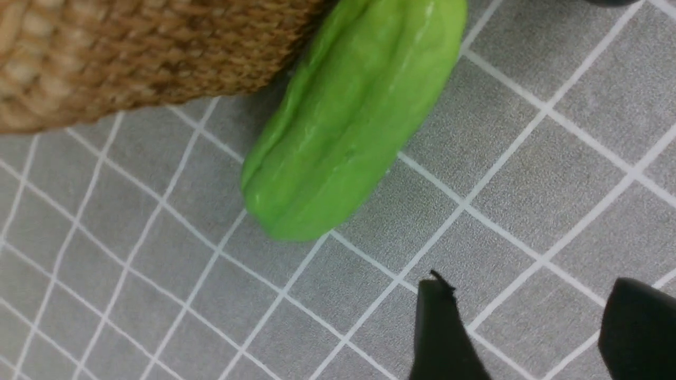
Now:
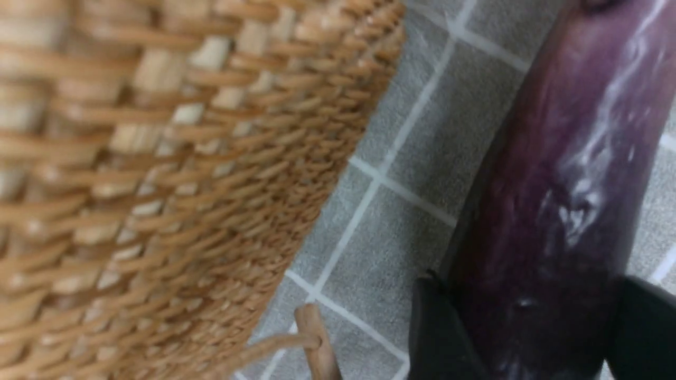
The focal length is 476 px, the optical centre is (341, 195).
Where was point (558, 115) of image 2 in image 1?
out of view
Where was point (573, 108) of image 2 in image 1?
out of view
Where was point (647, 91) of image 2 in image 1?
out of view
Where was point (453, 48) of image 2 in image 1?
out of view
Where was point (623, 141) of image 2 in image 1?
out of view
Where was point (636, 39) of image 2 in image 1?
out of view
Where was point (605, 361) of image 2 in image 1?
on the gripper
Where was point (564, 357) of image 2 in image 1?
out of view
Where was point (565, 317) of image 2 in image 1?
out of view
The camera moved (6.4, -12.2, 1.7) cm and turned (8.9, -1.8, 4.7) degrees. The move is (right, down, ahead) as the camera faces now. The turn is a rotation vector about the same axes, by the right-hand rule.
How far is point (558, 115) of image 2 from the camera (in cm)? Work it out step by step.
Same point in image 1: out of view, so can't triangulate
Depth by eye: about 9.3 cm
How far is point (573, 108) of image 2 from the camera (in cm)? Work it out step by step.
Same point in image 1: out of view, so can't triangulate
Depth by eye: about 9.2 cm
